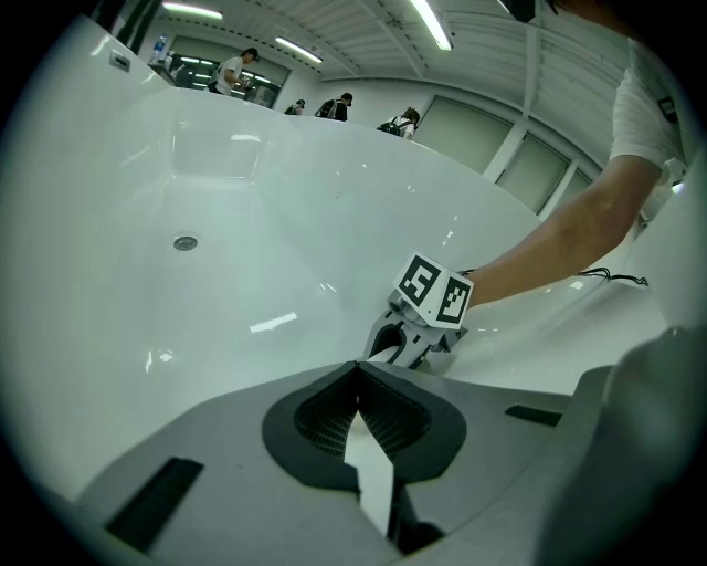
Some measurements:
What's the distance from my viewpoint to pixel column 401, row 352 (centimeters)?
Looks like 21.4 cm.

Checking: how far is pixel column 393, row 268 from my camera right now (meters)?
Somewhere near 0.393 m.

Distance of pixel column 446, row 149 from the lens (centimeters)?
Maybe 232.2 cm.

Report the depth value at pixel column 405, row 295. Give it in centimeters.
Roughly 21.4 cm from the viewpoint.

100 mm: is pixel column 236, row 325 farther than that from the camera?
yes

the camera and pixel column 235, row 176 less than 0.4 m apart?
no

